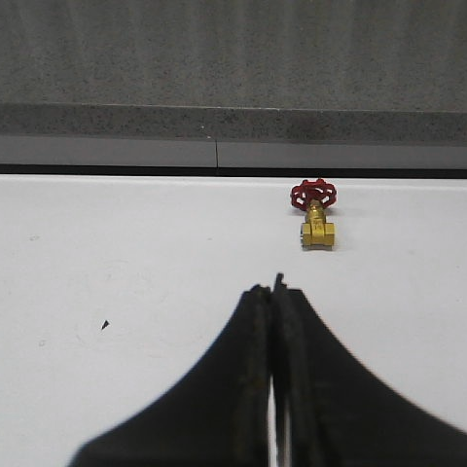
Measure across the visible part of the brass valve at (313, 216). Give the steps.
True span ≈ 7.1 cm
Opposite edges: (313, 182), (313, 245)
Span in the image = 245 − 182 = 63 px
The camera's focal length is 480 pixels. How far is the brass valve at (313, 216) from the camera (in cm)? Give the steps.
Distance from the camera = focal length × true span / span in the image = 480 × 7.1 / 63 = 54.1 cm
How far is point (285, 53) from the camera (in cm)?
65.8
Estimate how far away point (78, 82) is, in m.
0.578
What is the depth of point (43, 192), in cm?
56.8
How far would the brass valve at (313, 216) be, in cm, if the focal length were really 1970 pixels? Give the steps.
Distance from the camera = focal length × true span / span in the image = 1970 × 7.1 / 63 = 222.0 cm
